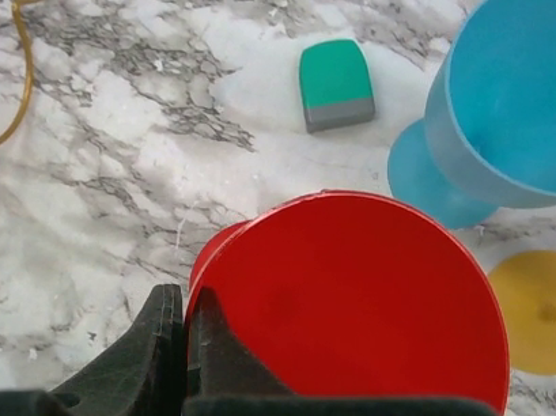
How much distance separates the camera from the small green eraser? In centimetres, please. No need to be exact. Don't use digits.
=> thirty-three centimetres
I'm curious how wide the small green eraser is. In centimetres, please. No need to be exact. Don't use digits.
=> four centimetres
